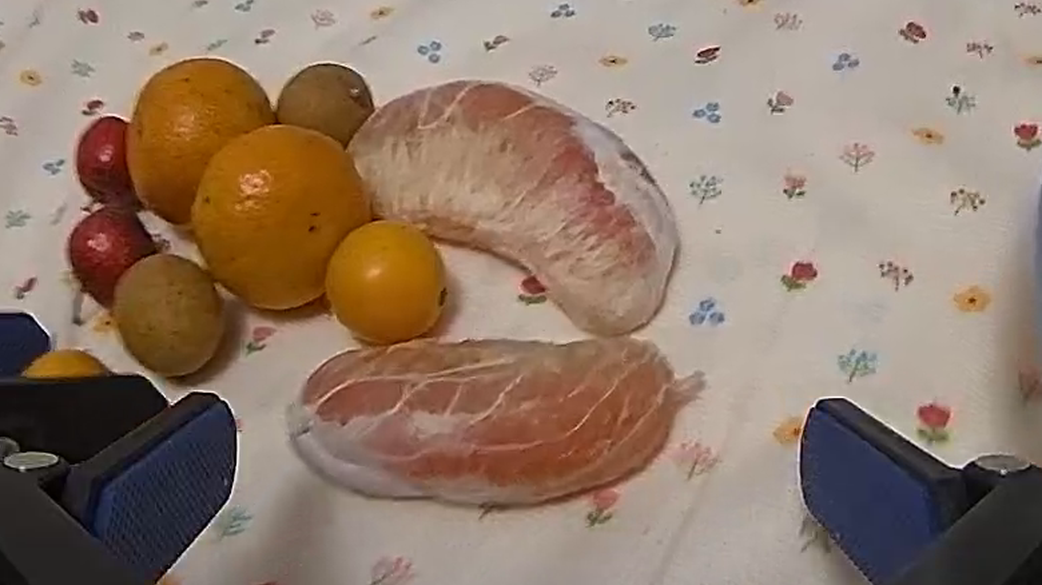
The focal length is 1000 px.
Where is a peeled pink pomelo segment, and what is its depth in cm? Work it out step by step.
Location: (497, 170)
Edge pixels: (490, 252), (569, 109)
Size in pixels = √((569 - 490)² + (252 - 109)²) = 163 px
Actual size ≈ 3.7 cm
Depth = focal length × actual size / size in pixels = 1000 × 3.7 / 163 = 22.7 cm
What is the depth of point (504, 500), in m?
0.168
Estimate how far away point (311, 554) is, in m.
0.170
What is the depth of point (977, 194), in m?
0.205
